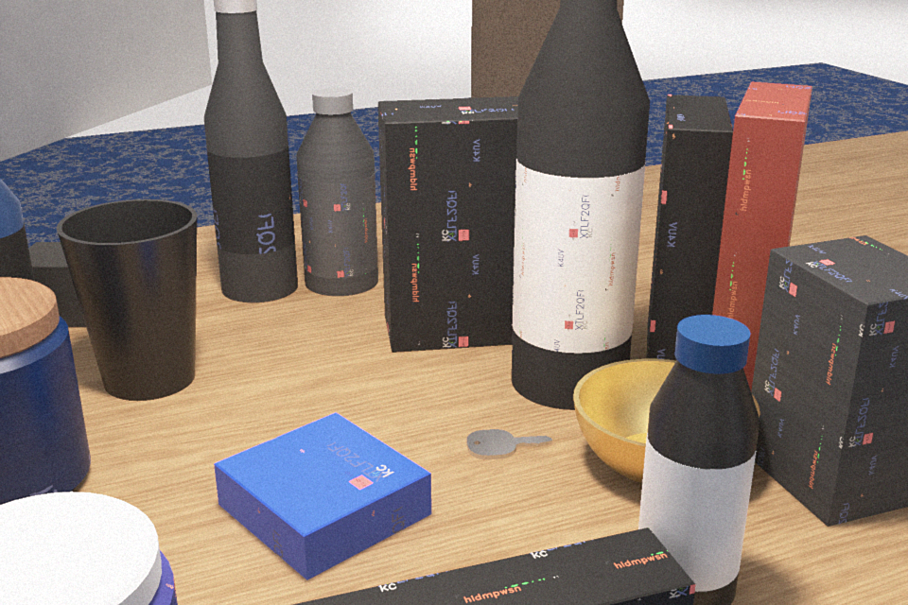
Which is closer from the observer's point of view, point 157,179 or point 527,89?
point 527,89

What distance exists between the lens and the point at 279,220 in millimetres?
768

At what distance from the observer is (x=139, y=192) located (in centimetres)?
397.9

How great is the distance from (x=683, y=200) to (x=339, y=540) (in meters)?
0.287

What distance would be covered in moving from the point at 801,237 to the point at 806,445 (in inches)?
16.53

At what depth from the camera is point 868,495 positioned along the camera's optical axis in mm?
527

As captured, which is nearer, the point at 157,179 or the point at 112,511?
the point at 112,511

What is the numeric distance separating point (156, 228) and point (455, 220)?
195 millimetres

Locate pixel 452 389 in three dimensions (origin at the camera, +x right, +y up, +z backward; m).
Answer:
(-0.001, -0.056, -0.659)

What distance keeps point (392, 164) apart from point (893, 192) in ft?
2.006

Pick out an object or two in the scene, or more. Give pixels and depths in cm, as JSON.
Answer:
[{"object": "box", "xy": [688, 216], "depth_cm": 61.7}]

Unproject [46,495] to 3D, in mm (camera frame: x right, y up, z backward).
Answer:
(-154, -73, -386)

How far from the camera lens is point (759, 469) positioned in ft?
1.888

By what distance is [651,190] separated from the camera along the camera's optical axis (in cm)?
103.5

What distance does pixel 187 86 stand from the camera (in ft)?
18.146

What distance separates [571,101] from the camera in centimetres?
56.0

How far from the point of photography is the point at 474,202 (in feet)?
2.198

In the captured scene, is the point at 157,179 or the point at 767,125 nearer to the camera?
the point at 767,125
